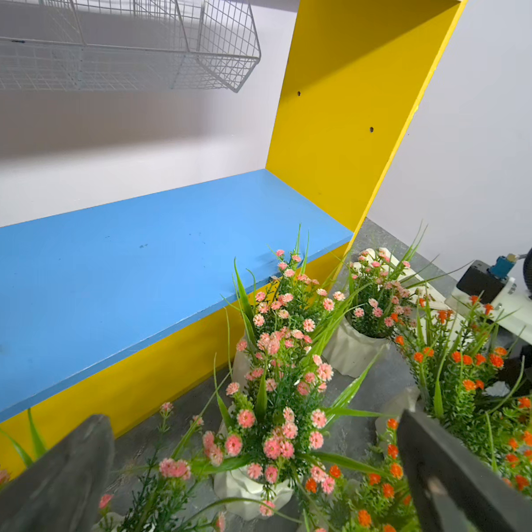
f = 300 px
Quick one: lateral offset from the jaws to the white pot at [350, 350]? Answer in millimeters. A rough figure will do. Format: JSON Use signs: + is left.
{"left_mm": -135}
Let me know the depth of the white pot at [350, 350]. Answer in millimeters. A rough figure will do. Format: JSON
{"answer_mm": 400}
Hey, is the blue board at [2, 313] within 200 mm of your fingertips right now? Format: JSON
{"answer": false}
